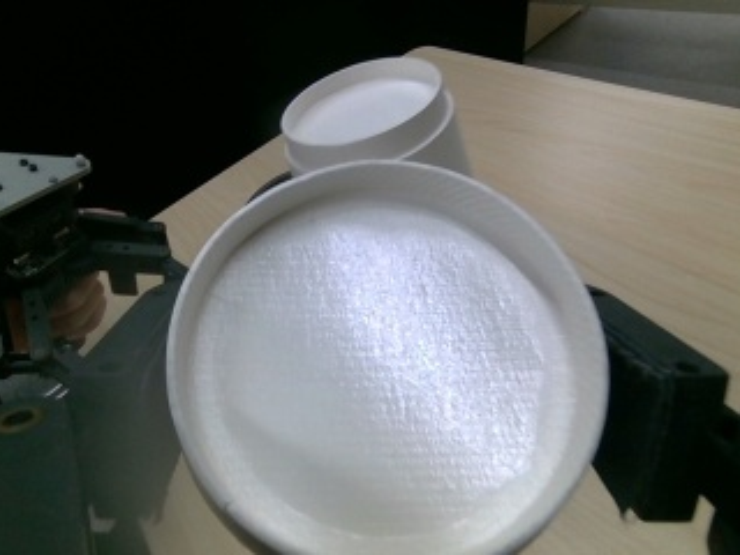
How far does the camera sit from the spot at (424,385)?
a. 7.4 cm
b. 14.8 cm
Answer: a
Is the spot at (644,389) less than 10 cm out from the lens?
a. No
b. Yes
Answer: b
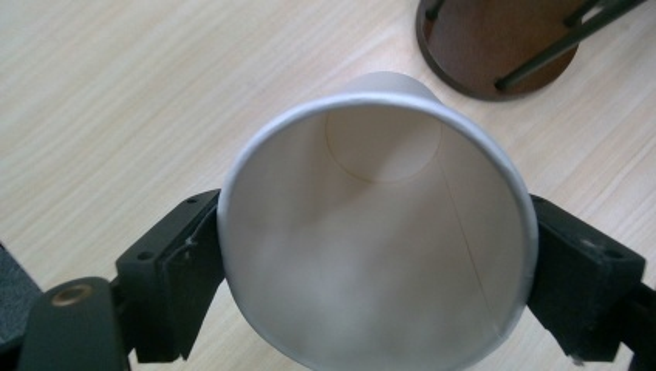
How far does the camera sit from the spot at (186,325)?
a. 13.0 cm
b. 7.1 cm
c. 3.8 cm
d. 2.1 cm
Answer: b
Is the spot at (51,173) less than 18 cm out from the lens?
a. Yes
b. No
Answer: b
